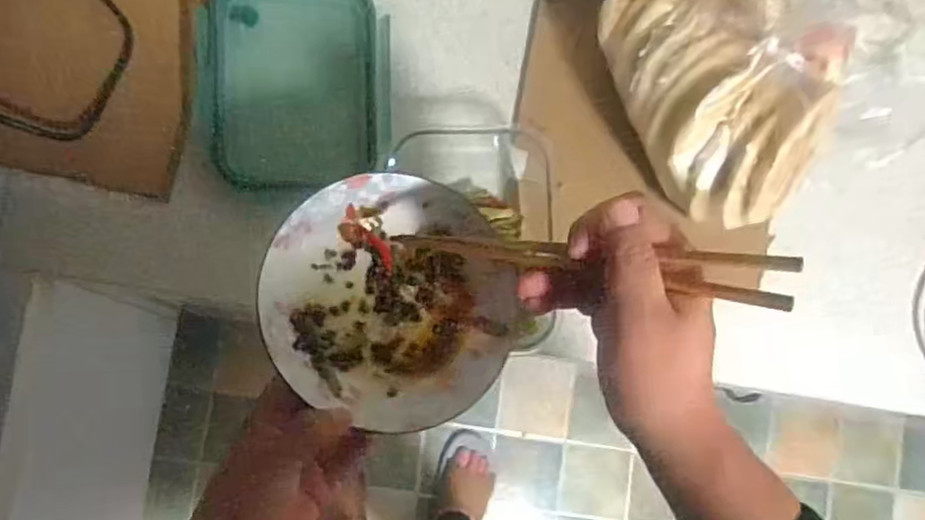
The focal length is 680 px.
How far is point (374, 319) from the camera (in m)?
0.456
